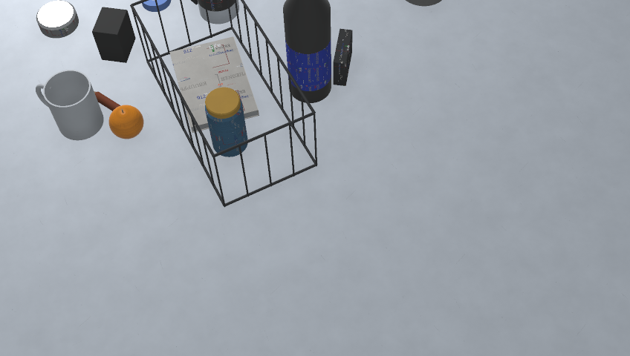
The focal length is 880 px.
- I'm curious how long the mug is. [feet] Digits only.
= 0.5
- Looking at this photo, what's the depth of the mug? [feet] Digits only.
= 5.8
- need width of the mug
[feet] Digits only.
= 0.3
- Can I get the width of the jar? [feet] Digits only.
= 0.2
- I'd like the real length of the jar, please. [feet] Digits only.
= 0.4
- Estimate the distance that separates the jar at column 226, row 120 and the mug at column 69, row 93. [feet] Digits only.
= 1.2
